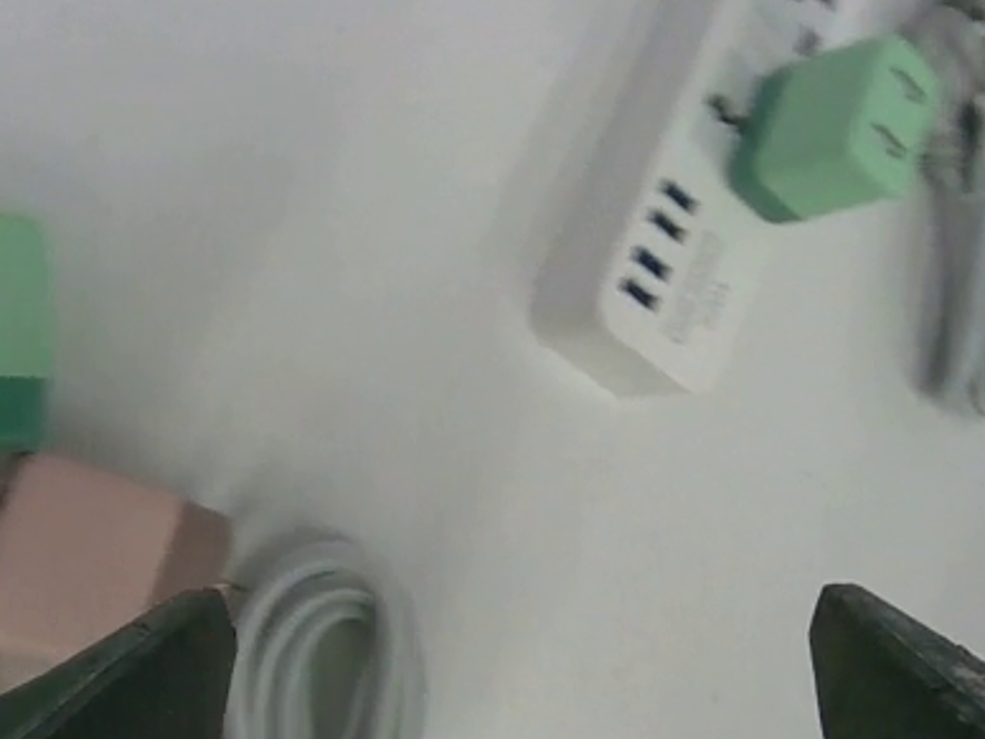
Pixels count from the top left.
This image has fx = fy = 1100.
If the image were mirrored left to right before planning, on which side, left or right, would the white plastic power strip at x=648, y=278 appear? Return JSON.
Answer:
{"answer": "left"}
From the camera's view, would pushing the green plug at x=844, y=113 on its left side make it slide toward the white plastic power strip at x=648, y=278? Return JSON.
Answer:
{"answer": "no"}
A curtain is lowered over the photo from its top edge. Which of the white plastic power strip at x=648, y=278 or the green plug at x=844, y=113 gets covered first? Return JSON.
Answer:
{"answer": "the green plug"}
